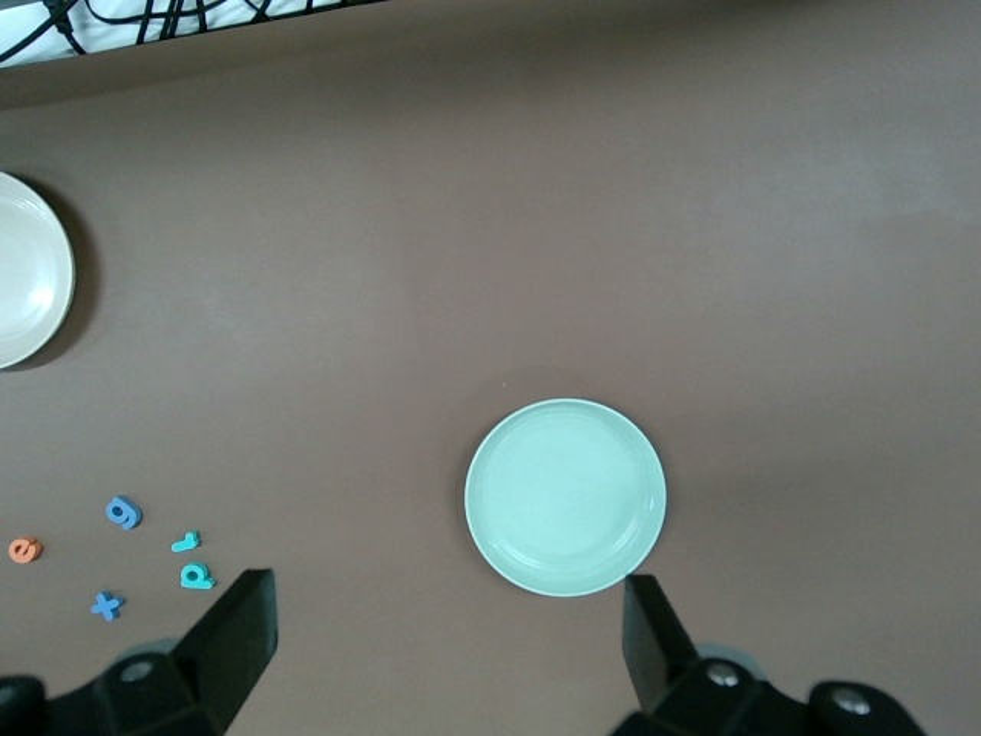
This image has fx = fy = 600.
**How wide does the blue plate measure, in inches?**
Roughly 7.8 inches.

**What distance separates the blue plate from the camera, in inches?**
About 23.6 inches from the camera.

